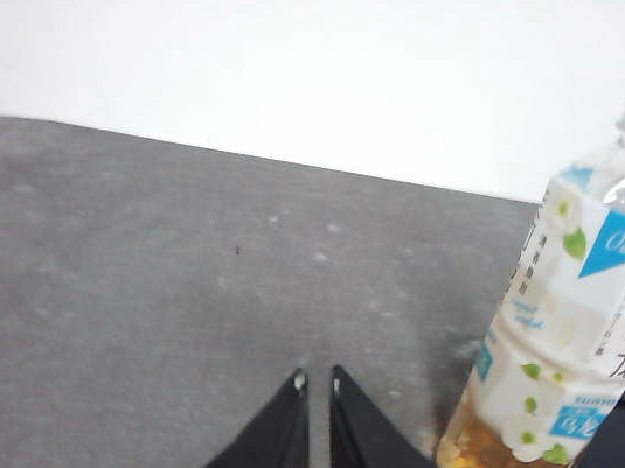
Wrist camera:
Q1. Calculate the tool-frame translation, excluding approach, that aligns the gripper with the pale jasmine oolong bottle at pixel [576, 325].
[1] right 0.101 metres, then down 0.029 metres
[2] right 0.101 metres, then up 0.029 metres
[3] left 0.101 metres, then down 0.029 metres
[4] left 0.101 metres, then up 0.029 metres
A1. 1

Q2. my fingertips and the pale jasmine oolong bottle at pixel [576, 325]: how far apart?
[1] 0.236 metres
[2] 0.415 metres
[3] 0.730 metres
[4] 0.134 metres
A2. 4

